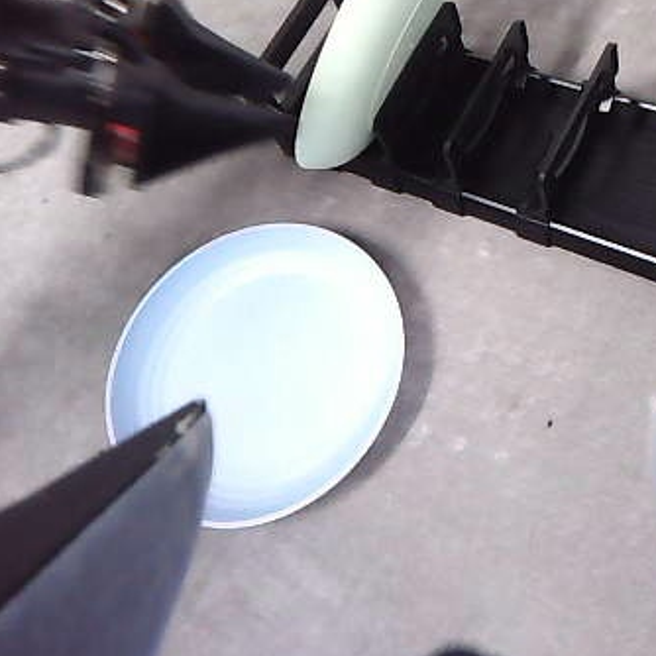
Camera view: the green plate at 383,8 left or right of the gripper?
left
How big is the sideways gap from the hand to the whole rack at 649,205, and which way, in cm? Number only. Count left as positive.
-12.8
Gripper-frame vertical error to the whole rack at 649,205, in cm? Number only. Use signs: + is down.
10.2
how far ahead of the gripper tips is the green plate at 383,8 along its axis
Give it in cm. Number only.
36.2
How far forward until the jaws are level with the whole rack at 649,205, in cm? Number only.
41.7
